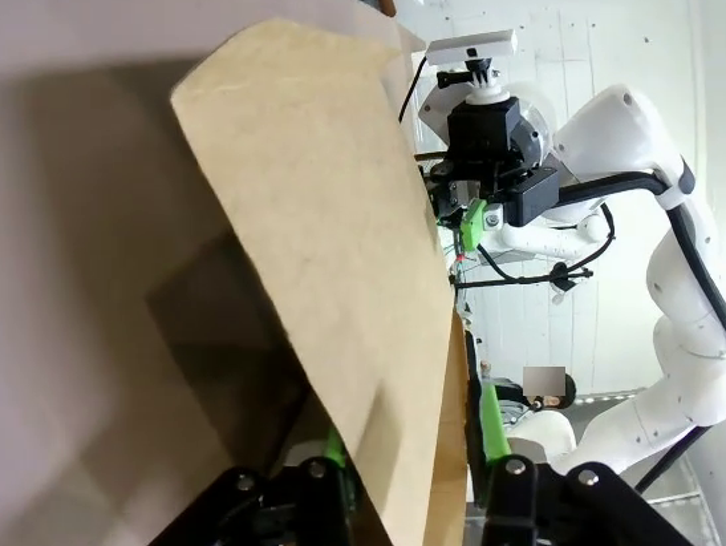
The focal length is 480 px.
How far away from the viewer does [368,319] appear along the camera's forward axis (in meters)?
0.167

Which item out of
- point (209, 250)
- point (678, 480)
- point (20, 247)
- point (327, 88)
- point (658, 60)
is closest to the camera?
point (20, 247)

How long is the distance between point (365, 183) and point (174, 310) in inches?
3.72

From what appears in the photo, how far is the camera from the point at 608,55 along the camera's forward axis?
2.614m

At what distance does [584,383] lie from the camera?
369.3cm

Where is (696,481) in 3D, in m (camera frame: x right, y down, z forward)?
(2.575, 1.653, 2.873)

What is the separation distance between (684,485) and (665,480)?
0.587 feet

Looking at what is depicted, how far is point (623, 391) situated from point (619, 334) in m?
0.612

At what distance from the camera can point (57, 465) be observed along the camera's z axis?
116mm

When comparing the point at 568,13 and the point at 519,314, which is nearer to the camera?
the point at 568,13

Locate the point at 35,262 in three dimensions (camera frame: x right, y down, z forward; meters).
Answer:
(-0.095, -0.003, 0.117)

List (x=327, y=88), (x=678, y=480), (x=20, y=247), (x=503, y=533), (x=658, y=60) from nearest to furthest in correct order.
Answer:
(x=503, y=533), (x=20, y=247), (x=327, y=88), (x=658, y=60), (x=678, y=480)

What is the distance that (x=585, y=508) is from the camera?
0.097m

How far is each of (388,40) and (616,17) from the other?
9.099 ft

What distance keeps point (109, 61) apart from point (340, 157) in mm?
94

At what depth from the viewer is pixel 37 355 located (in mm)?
116

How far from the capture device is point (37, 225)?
0.388 ft

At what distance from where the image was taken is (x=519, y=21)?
2655 millimetres

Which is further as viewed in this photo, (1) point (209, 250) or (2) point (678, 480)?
(2) point (678, 480)

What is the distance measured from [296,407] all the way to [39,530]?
0.191 m

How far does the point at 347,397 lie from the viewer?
0.134m

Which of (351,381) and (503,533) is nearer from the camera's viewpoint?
(503,533)

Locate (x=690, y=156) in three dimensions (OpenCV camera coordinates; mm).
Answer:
(2266, -808, 2732)
